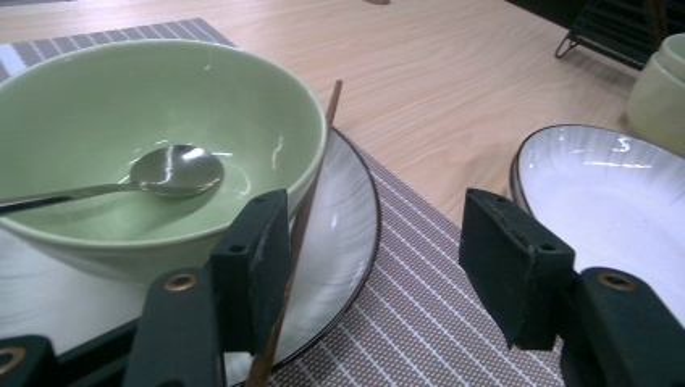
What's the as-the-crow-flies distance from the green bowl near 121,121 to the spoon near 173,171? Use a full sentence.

Measured point to point, the green bowl near 121,121 and the spoon near 173,171 are 3.3 centimeters apart.

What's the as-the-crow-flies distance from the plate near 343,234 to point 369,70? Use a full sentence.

Measured point to point, the plate near 343,234 and point 369,70 are 21.4 centimeters apart.

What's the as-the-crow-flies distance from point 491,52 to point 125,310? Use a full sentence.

Measured point to point, point 491,52 and point 125,310 are 45.1 centimeters apart.

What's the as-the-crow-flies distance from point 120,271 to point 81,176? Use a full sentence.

Measured point to point, point 120,271 and point 81,176 are 7.3 centimeters apart.

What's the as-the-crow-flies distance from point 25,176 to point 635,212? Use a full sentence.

Measured point to point, point 25,176 and point 635,212 are 34.4 centimeters apart.

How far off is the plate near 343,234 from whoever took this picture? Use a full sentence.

The plate near 343,234 has a depth from the camera of 18.2 centimeters.

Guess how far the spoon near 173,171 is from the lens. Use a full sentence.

Looking through the camera, the spoon near 173,171 is about 17.3 centimeters away.

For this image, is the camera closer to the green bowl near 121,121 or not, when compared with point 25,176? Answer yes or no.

No.

